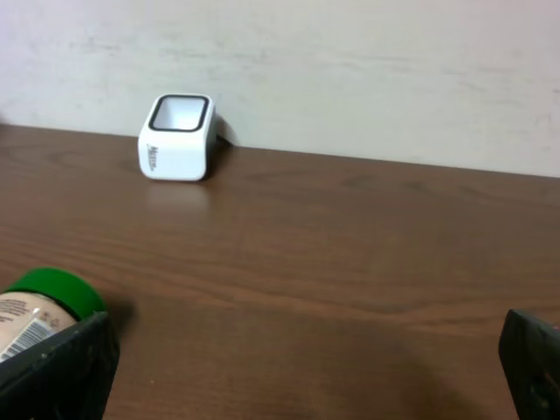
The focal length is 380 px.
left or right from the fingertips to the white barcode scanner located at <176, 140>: Left
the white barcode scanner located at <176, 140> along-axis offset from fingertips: 15.8 inches
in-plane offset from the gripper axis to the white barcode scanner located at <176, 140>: 6.5 inches left, 2.0 inches down
